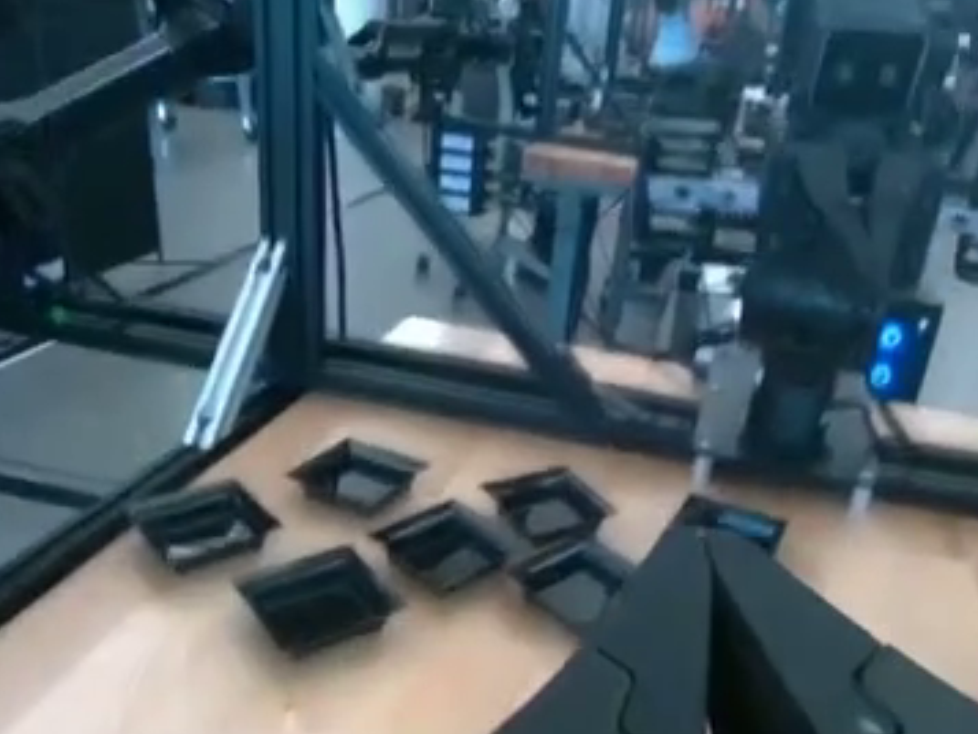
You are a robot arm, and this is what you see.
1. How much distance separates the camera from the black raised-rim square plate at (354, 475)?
Somewhere near 53 centimeters.
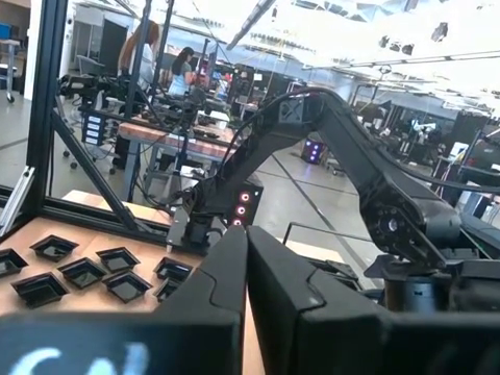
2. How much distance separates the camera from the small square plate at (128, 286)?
Somewhere near 56 centimeters.
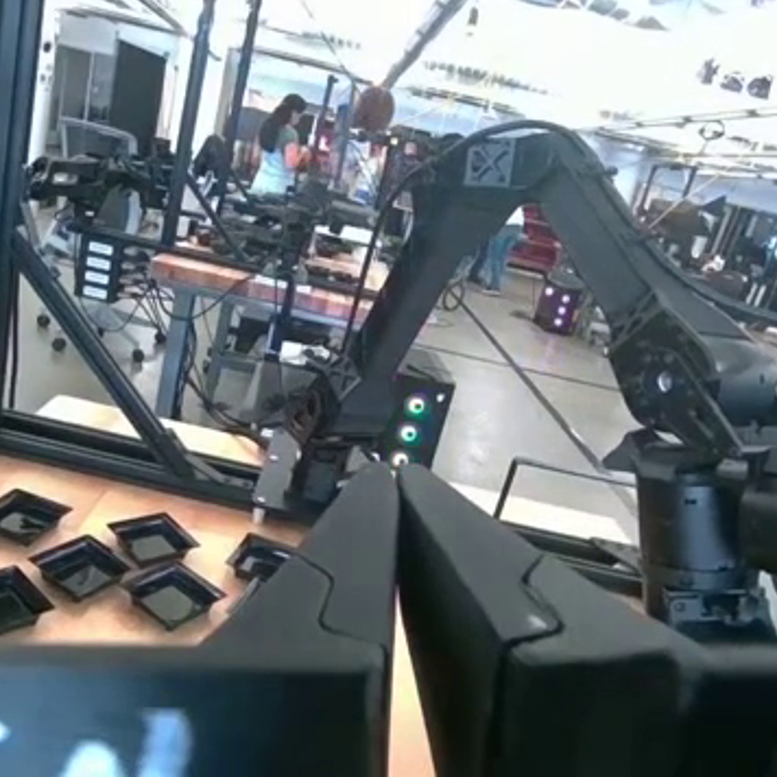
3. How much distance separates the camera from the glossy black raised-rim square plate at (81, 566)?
Somewhere near 57 centimeters.
